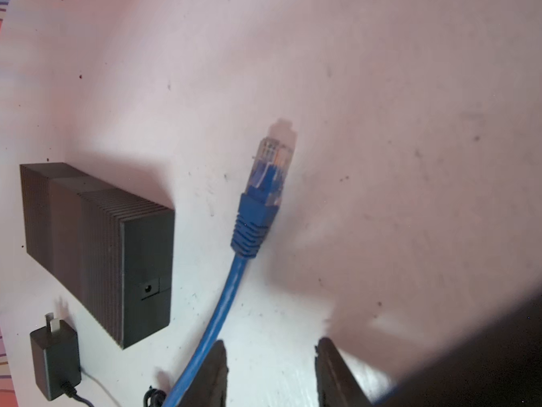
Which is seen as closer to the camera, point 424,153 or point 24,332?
point 424,153

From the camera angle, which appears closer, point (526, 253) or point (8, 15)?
point (526, 253)

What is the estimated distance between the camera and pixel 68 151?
20.6 centimetres

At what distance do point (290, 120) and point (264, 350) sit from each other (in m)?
0.093

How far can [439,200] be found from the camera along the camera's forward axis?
0.253 feet

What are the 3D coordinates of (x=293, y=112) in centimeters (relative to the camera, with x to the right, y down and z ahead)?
(0.8, -3.1, 9.8)

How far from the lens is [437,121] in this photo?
0.075 metres

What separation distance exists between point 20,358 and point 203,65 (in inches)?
19.33

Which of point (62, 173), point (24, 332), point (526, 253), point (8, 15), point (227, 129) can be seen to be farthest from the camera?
point (24, 332)

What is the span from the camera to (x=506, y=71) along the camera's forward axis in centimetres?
6.6

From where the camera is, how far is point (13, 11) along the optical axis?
23.7 centimetres

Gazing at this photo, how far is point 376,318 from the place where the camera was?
92 mm

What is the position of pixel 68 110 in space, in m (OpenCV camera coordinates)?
(-0.152, -0.065, 0.199)

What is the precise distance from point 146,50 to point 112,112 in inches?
1.85

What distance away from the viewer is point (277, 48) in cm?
9.8

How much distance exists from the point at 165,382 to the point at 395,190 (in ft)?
0.568

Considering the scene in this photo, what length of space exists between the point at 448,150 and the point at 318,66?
4.7 cm

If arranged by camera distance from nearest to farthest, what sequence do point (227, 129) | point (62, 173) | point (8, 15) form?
point (227, 129), point (62, 173), point (8, 15)

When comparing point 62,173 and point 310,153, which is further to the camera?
point 62,173

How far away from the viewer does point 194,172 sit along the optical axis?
0.130 metres

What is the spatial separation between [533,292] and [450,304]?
1.9 cm

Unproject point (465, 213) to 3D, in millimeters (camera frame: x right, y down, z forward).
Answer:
(53, 3, 74)

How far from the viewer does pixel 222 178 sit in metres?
0.121
